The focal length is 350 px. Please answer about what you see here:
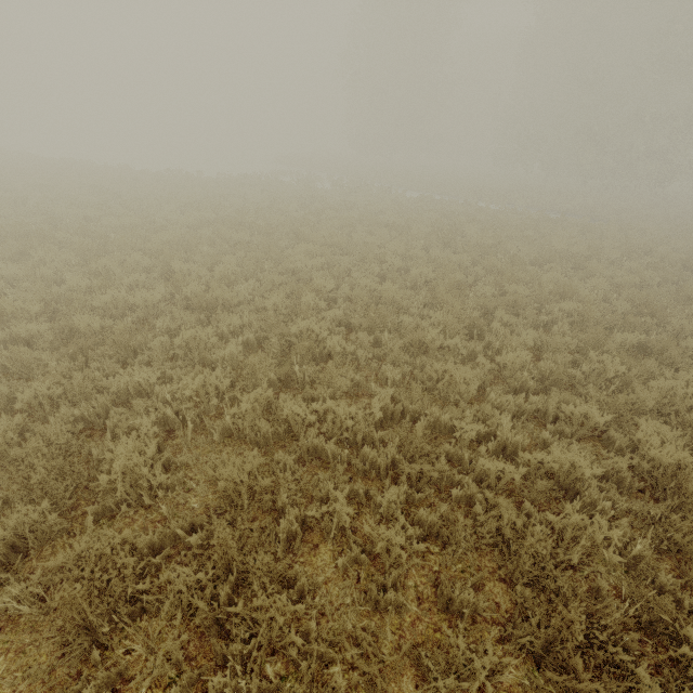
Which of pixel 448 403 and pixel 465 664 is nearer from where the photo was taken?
pixel 465 664

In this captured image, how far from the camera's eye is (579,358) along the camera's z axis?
21.2 feet

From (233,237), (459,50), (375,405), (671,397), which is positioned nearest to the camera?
(375,405)

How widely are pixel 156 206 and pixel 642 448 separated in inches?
709

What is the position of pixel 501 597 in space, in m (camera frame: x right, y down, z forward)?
(1.41, 2.28, 3.15)

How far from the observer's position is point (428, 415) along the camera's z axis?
4.91 metres

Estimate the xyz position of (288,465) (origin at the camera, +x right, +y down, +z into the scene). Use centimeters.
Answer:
(-68, 140, 408)

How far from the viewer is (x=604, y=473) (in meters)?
4.36

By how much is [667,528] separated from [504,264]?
7862 mm

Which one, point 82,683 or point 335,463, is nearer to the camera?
point 82,683

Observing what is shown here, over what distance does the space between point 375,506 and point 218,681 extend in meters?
1.87

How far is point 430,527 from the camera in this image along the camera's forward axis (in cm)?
364

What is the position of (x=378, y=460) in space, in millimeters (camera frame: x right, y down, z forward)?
(383, 1369, 4152)

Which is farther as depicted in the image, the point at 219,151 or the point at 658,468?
the point at 219,151

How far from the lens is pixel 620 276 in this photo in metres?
10.7

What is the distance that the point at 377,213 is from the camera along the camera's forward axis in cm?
1703

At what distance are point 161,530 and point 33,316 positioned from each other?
5563mm

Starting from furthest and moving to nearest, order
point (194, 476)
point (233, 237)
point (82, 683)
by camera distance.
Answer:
1. point (233, 237)
2. point (194, 476)
3. point (82, 683)

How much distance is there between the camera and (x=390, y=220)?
14.5 m
